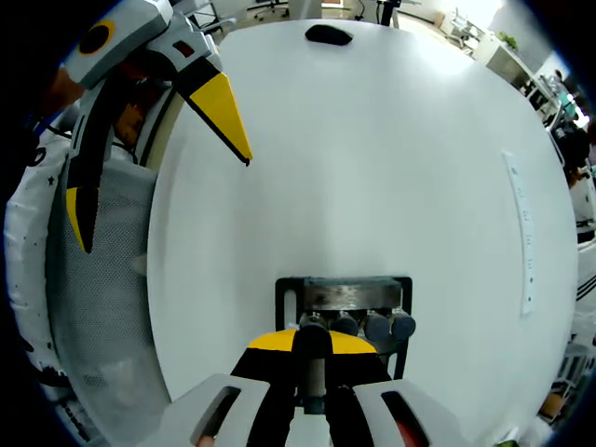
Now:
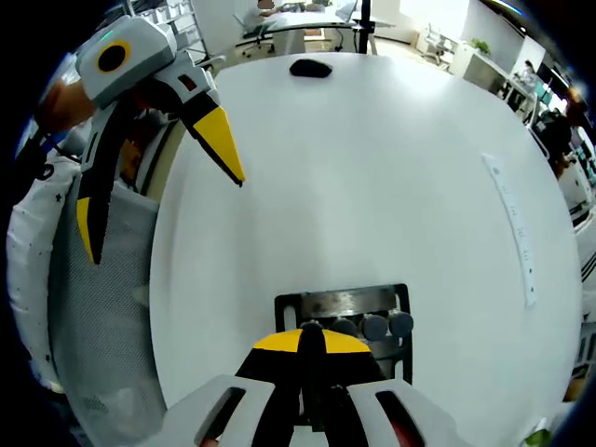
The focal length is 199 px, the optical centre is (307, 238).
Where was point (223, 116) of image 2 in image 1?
[226, 84]
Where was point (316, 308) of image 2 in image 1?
[318, 300]
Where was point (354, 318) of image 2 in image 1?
[356, 313]
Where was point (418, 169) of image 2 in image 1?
[436, 157]
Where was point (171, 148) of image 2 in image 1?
[173, 114]
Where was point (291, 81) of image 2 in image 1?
[306, 47]
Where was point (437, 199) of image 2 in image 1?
[451, 192]
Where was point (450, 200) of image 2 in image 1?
[464, 195]
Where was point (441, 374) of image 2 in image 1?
[431, 370]
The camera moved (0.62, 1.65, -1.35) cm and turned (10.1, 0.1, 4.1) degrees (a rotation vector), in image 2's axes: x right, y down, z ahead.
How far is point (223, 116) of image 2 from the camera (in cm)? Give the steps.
In image 1: (226, 84)
Lens distortion: too large to triangulate
Depth ≈ 9.0 cm
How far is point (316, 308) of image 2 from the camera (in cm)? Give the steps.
In image 1: (318, 300)
Lens distortion: small
Corrected for the turn = (318, 300) rotated by (-10.1, -0.1, -4.1) degrees = (325, 340)
Shift in y = 340 − 308 = 32 px
Pixels from centre = 340 − 238 = 102 px
Depth = (focal length × move down − pixels from centre × move ahead) ÷ shift = (199 × 1.65 − 102 × (-1.35)) ÷ 32 = (328.35 − (-137.7)) ÷ 32 = 466.05 ÷ 32 = 14.6 cm
